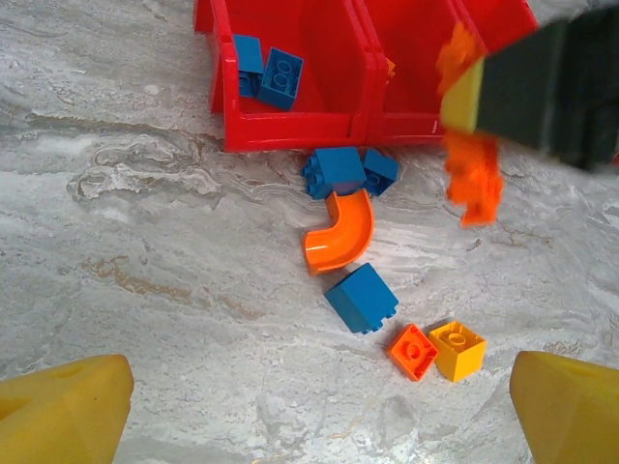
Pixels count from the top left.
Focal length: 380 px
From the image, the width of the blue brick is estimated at 0.04 m.
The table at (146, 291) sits 0.25 m from the camera.
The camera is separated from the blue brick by 0.27 m.
